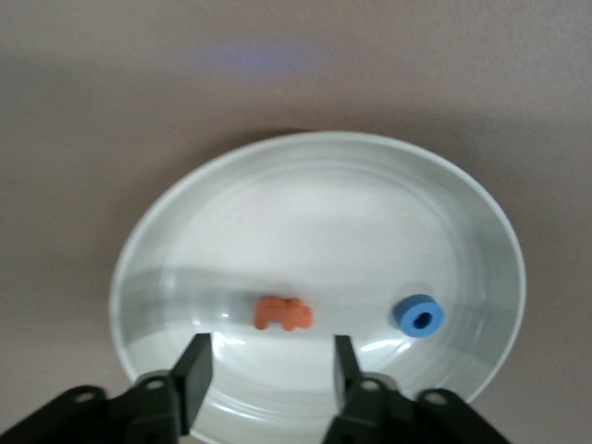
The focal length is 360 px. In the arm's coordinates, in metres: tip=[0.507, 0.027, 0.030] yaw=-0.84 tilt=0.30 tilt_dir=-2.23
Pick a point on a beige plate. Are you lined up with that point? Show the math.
Beige plate: pixel (314, 194)
Spot straight below the gripper: (274, 318)
Offset right in the image ~ 0.020 m
Offset up in the image ~ 0.066 m
Image right, in the arm's axes = (cos(yaw), sin(yaw)) = (cos(-0.84), sin(-0.84)) = (0.667, -0.745)
Image up, in the arm's axes = (-sin(yaw), cos(yaw)) = (0.745, 0.667)
Move = offset right * image right + offset up * image up = 0.020 * (0.667, -0.745) + 0.066 * (0.745, 0.667) = (0.063, 0.029) m
Target = tip + move = (0.507, 0.027) + (0.063, 0.029) = (0.570, 0.056) m
Length of the move = sqrt(0.063**2 + 0.029**2) = 0.069 m
Lined up (within 0.02 m)? 0.069 >= 0.02, so no
